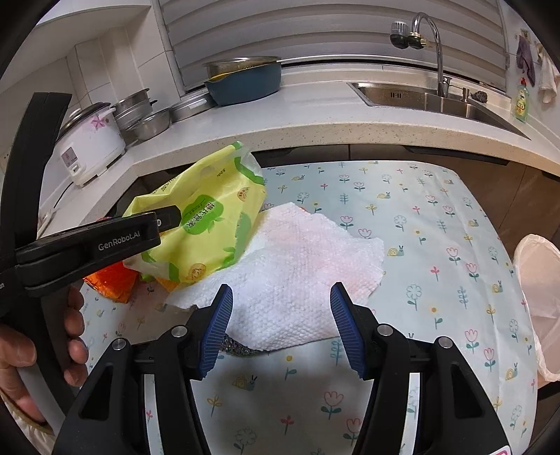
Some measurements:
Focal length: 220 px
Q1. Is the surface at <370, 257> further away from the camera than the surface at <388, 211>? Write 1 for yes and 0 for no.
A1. 0

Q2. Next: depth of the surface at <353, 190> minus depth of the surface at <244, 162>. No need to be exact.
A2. 7 centimetres

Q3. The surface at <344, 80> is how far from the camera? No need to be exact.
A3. 67 centimetres

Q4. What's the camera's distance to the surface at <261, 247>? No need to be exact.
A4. 19 centimetres

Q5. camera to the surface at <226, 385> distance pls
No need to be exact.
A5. 15 centimetres

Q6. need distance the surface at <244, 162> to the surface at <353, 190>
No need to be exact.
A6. 16 centimetres

